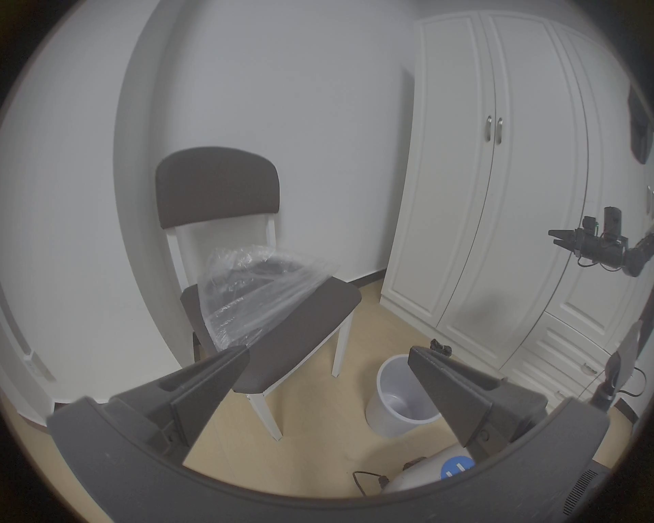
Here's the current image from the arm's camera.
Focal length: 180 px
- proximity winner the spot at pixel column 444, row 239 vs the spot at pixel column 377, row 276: spot at pixel column 444, row 239
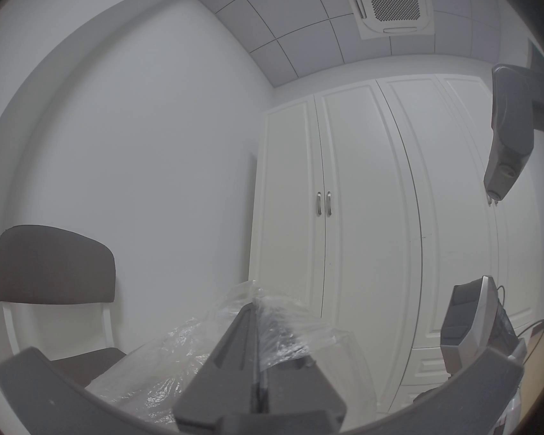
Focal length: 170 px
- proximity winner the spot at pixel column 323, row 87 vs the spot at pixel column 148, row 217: spot at pixel column 148, row 217
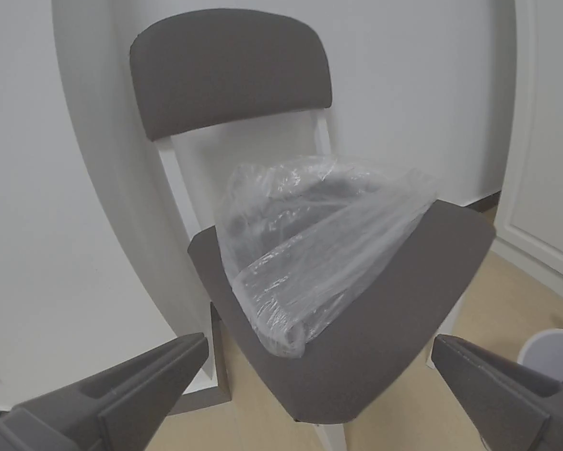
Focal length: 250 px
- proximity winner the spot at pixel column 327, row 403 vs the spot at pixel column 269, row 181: spot at pixel column 327, row 403
